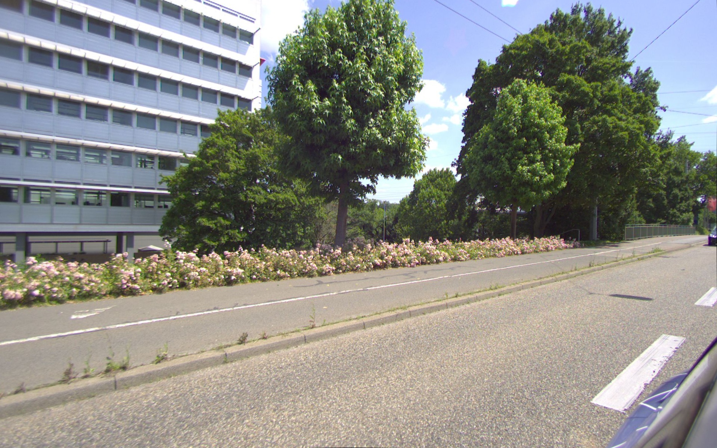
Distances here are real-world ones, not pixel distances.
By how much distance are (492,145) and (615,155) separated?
790cm

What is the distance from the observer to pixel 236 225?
2107cm

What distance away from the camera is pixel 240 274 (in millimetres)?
7658

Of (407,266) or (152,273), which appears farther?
(407,266)

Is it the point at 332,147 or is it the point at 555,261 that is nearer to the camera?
the point at 332,147

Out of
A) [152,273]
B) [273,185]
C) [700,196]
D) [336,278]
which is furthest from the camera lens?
[700,196]

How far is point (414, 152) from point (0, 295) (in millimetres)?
8961

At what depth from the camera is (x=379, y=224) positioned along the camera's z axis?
66812 mm

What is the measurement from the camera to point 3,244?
40.0 meters

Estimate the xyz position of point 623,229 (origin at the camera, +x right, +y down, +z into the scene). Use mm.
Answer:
(21459, 770, 29451)

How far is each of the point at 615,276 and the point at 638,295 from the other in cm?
321

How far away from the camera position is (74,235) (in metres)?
43.9

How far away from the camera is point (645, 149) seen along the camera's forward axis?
21.5 m

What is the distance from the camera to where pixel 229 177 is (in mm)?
21174

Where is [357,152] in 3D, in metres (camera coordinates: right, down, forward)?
(0.10, -1.69, 9.69)

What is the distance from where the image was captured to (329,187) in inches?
485

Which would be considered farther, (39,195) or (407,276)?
(39,195)

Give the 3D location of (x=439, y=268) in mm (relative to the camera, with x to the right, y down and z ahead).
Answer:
(2403, 1321, 10387)

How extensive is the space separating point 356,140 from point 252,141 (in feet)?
56.3

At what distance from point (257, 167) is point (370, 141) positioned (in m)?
13.0

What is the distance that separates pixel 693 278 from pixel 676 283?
5.29 ft

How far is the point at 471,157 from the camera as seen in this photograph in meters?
19.2

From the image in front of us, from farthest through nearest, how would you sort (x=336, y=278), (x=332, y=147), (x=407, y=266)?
(x=407, y=266) → (x=332, y=147) → (x=336, y=278)
